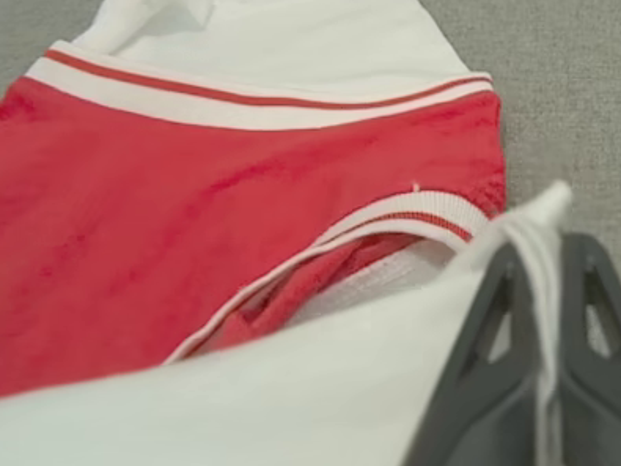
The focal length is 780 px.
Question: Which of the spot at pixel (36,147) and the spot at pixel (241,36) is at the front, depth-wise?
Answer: spot at pixel (36,147)

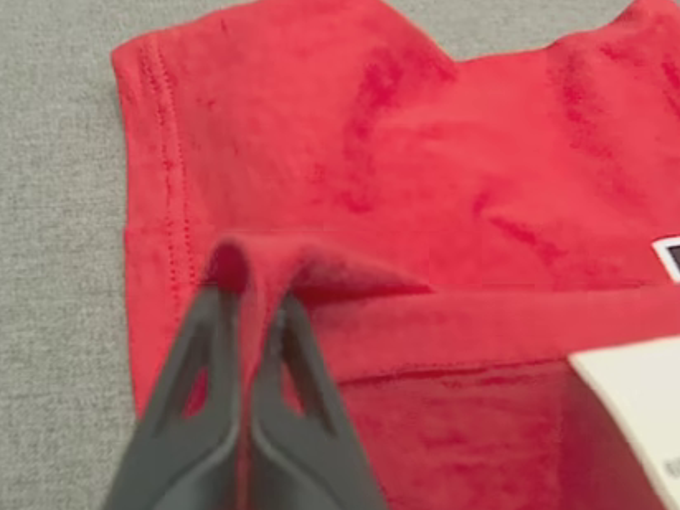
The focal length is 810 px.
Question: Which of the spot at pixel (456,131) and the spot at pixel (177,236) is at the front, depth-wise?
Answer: spot at pixel (177,236)

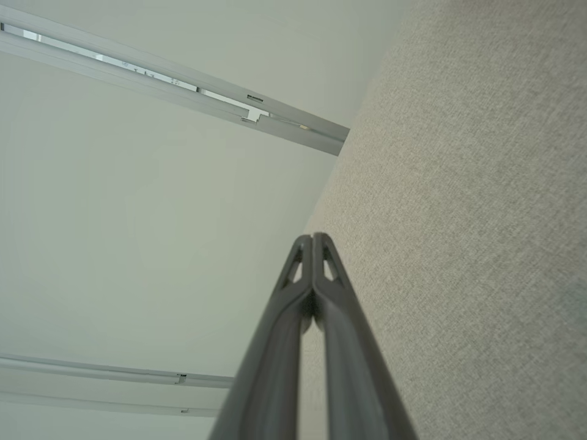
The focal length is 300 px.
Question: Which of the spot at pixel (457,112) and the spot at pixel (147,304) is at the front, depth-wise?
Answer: spot at pixel (457,112)

